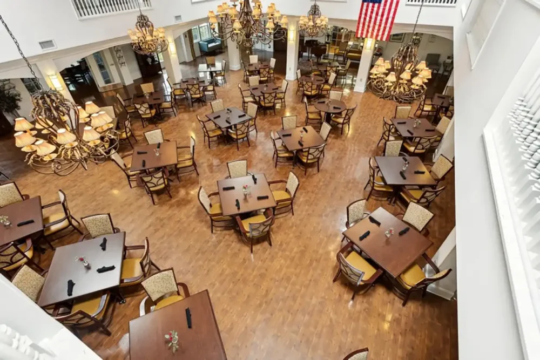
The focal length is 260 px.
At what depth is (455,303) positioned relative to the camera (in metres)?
4.62

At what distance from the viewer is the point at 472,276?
221 centimetres

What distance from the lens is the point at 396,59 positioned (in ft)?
15.5

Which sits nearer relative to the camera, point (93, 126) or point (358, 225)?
point (93, 126)

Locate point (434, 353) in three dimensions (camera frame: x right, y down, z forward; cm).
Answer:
(259, 273, 404)

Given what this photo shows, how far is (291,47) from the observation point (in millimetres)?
12547

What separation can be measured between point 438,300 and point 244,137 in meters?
6.83

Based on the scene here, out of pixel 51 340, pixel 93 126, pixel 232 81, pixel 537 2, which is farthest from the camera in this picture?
pixel 232 81

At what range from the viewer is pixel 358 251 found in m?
5.00

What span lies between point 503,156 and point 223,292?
4.49 metres

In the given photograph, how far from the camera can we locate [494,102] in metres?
2.75

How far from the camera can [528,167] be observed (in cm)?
176

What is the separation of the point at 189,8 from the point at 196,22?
102 centimetres

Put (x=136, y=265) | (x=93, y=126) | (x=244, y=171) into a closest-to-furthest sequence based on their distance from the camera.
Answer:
(x=93, y=126), (x=136, y=265), (x=244, y=171)

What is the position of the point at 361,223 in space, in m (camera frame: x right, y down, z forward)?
(1.79, 0.84, 5.01)

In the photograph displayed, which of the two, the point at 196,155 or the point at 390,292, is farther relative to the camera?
the point at 196,155

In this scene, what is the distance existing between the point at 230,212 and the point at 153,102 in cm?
643

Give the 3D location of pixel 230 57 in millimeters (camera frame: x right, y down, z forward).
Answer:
(-2269, -7007, 14664)

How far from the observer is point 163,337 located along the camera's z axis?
11.3 feet

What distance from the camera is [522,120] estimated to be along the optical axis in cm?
204

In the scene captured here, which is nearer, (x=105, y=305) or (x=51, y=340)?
(x=51, y=340)

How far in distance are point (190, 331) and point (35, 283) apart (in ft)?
8.79

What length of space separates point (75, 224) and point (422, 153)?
9551 millimetres
